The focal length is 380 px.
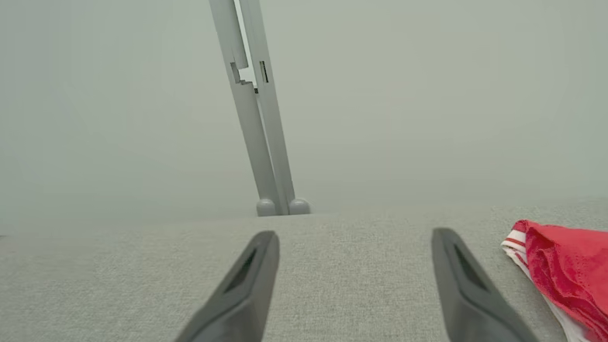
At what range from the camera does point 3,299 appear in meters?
0.369

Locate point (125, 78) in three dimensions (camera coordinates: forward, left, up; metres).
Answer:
(0.728, 0.314, 0.161)

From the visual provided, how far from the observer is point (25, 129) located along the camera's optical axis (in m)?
0.793

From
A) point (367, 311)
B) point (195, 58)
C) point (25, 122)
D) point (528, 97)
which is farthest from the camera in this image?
point (25, 122)

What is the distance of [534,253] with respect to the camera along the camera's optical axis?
10.62 inches

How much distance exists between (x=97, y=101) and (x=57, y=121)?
100 mm

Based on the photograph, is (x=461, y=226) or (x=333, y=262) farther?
(x=461, y=226)

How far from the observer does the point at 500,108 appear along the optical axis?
0.642 m

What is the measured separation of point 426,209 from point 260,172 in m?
0.412

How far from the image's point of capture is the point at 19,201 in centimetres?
86.5

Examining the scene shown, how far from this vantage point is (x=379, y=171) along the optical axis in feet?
2.357

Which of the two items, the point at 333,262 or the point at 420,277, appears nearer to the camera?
the point at 420,277

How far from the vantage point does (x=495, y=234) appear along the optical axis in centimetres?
34.9

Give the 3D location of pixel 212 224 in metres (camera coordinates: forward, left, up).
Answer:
(0.464, 0.107, -0.065)

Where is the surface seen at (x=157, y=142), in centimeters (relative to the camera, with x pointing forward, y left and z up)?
(76.8, 27.6, 5.2)

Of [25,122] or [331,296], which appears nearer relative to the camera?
[331,296]

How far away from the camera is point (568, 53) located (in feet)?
1.946

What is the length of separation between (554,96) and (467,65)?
161mm

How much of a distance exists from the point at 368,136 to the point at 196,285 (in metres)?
0.444

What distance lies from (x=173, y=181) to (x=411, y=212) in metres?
0.538

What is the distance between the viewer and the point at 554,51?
596 millimetres

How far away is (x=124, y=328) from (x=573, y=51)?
71.6 centimetres

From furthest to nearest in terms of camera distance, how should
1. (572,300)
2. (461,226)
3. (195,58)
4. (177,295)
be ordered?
(195,58) → (461,226) → (177,295) → (572,300)
